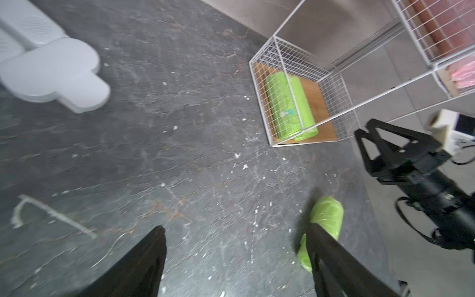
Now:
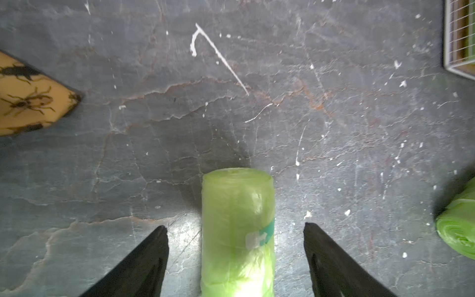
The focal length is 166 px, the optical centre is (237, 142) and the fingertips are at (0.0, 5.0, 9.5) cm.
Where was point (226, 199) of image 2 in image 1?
out of view
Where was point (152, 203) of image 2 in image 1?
out of view
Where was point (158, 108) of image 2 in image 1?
out of view
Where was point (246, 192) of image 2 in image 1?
out of view
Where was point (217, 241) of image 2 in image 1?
out of view
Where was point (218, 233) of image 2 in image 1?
out of view
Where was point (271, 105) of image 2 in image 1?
[124, 235]
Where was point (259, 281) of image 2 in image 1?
out of view
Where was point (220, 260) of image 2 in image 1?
out of view
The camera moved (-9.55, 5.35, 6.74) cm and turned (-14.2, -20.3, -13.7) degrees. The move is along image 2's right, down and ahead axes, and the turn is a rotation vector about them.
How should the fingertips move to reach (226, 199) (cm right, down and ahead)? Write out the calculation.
In image 1: out of view, so can't triangulate
Estimated depth: about 10.0 cm
Right of the camera: about -0.6 cm
Down from the camera: about 3.2 cm
Offset = (right, down, depth) - fingertips = (-0.6, 3.2, 10.0) - (0.0, 5.0, 9.5) = (-0.6, -1.8, 0.5) cm
Between the fingers? maybe
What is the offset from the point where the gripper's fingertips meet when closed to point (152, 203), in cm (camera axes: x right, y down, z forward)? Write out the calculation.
In image 1: out of view, so can't triangulate
Estimated depth: about 13.1 cm
Right of the camera: about -6.7 cm
Down from the camera: about 4.5 cm
Offset = (right, down, depth) - fingertips = (-6.7, 4.5, 13.1) - (0.0, 5.0, 9.5) = (-6.7, -0.5, 3.6) cm
Between the fingers? no
